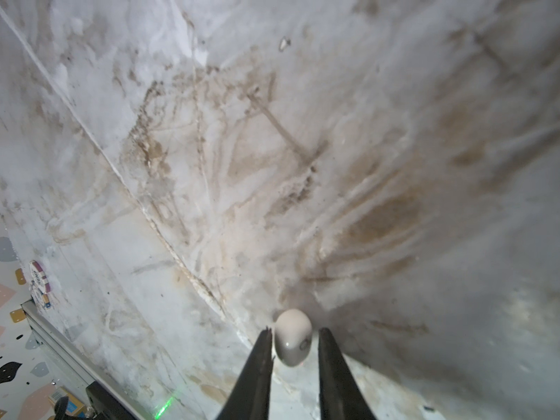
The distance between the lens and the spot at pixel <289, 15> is 7.1 cm.
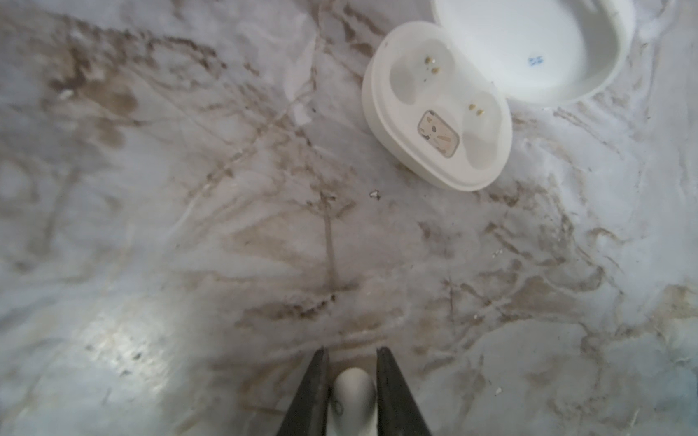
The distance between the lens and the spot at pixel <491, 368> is 12.5 cm.
